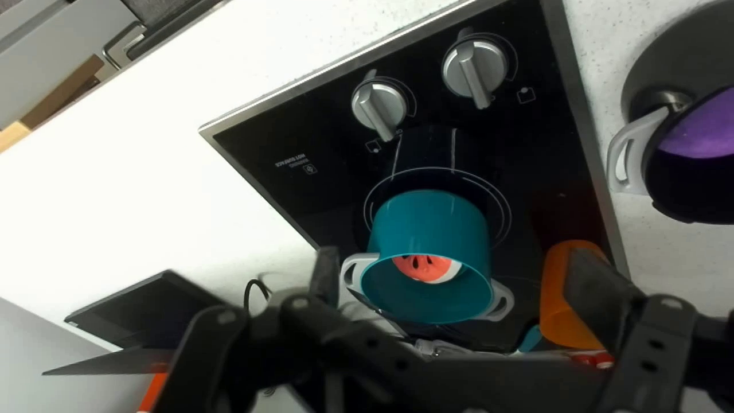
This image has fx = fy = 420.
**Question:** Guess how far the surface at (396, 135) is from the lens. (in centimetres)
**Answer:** 34.5

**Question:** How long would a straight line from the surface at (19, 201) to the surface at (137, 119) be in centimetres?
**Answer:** 26.2

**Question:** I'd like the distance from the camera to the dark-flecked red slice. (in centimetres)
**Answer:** 38.9

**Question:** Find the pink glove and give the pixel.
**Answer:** not in the image

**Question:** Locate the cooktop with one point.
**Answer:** (332, 132)

